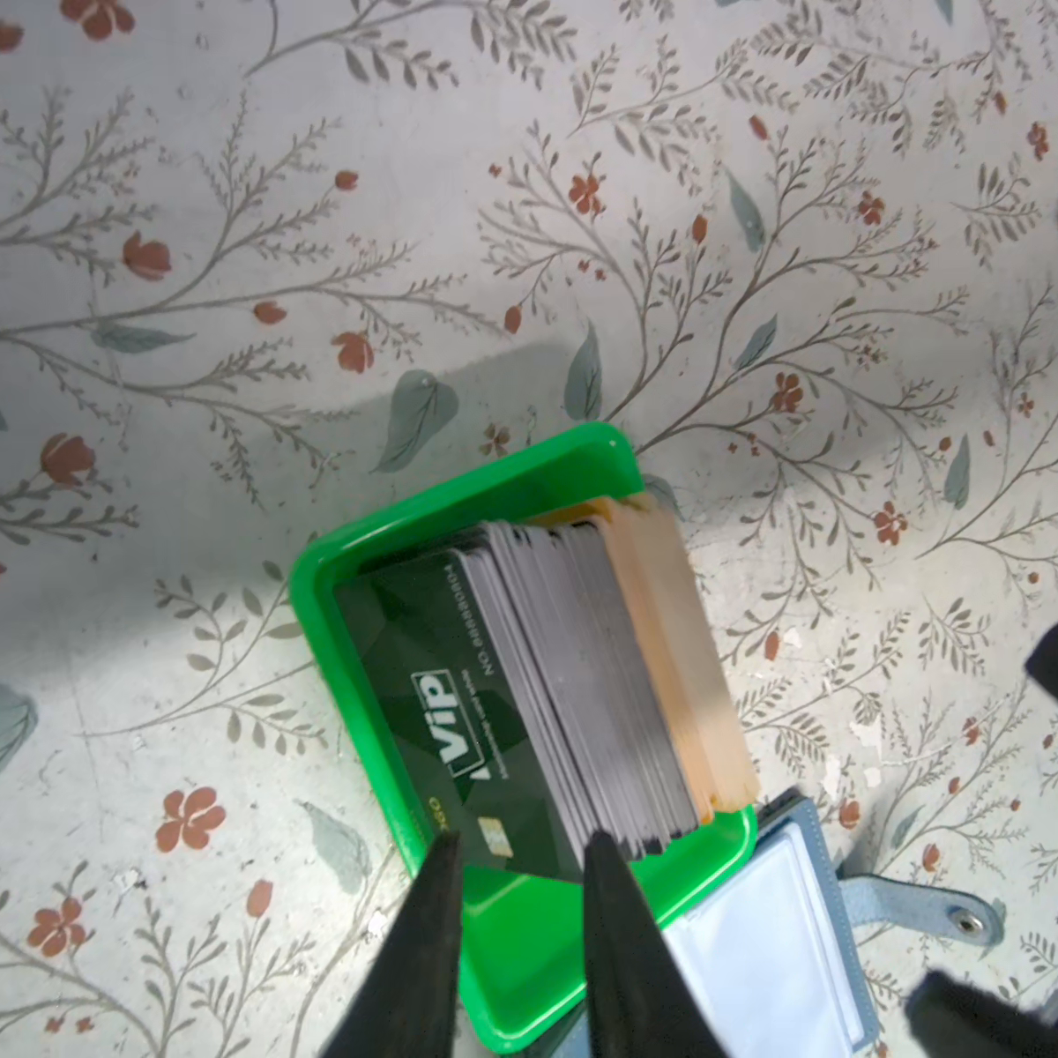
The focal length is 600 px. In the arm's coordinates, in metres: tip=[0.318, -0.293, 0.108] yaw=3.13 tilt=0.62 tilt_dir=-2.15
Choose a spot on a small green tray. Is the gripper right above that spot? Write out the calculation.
Small green tray: at (522, 923)
Where the gripper would land: (413, 736)
Error right in the picture ≈ 0.035 m
Error up in the picture ≈ -0.057 m
Picture right, in the arm's axes = (cos(yaw), sin(yaw)) = (cos(3.13), sin(3.13)) = (-1.000, 0.012)
Picture up, in the arm's axes = (-sin(yaw), cos(yaw)) = (-0.012, -1.000)
Move = error right × picture right + error up × picture up = 0.035 × (-1.000, 0.012) + (-0.057) × (-0.012, -1.000) = (-0.034, 0.057) m
New position = tip + move = (0.318, -0.293) + (-0.034, 0.057) = (0.284, -0.236) m
Distance to move = √((-0.034)² + 0.057²) = 0.066 m
Lined up (within 0.02 m)? 0.066 ≥ 0.02, so no
